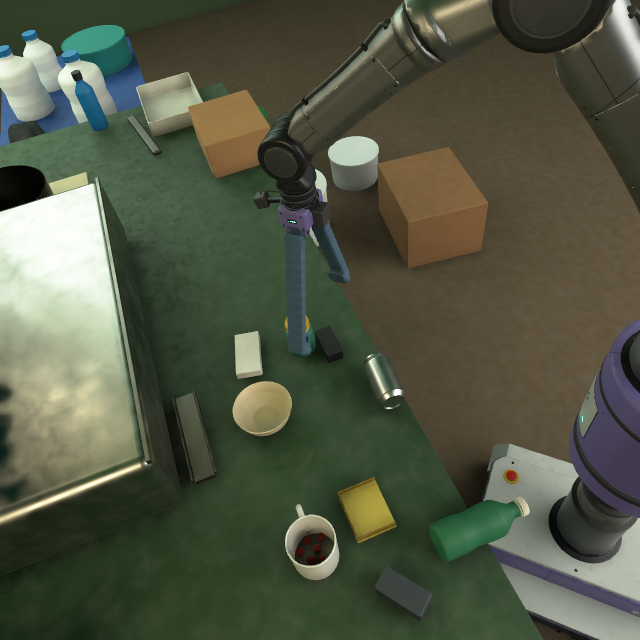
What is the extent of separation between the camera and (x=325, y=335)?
1311mm

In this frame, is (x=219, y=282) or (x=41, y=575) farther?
(x=219, y=282)

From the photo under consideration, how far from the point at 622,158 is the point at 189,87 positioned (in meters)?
1.973

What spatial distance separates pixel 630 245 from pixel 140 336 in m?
2.347

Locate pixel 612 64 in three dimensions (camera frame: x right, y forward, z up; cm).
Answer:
(32.8, 61.2, 28.7)

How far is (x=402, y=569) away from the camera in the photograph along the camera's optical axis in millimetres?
986

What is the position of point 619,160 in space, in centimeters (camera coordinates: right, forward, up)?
(38.3, 69.8, 20.4)

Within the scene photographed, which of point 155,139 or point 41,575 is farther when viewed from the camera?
point 155,139

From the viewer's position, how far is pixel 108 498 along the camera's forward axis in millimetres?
987

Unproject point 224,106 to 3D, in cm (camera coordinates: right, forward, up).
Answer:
(-32.8, 187.2, 73.3)

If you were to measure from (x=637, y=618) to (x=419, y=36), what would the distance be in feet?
5.422

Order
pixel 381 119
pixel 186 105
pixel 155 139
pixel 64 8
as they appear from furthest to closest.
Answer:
1. pixel 64 8
2. pixel 381 119
3. pixel 186 105
4. pixel 155 139

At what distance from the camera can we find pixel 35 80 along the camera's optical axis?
2468mm

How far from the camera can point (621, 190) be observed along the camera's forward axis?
285.2 cm

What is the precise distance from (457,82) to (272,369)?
3.177 m

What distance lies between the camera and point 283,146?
839 millimetres

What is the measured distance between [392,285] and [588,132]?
1.659 metres

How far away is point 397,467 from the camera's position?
1110 mm

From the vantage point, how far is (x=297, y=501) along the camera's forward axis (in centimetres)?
108.9

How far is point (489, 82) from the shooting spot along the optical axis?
3690 mm

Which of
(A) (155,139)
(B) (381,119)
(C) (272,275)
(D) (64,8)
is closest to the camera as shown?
(C) (272,275)

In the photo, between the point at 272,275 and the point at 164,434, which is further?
the point at 272,275

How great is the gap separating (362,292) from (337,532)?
1.659m
